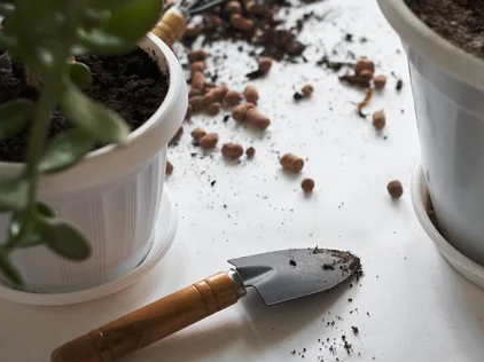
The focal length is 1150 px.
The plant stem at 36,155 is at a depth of 52.7 cm.
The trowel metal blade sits 71.6 cm from the camera.
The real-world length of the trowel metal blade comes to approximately 7.5 cm.
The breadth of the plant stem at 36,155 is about 0.7 cm.
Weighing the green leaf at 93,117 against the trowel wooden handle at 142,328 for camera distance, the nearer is the green leaf.
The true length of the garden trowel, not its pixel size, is 19.0 cm.
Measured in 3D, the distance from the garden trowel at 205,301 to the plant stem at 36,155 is 18.9 cm.
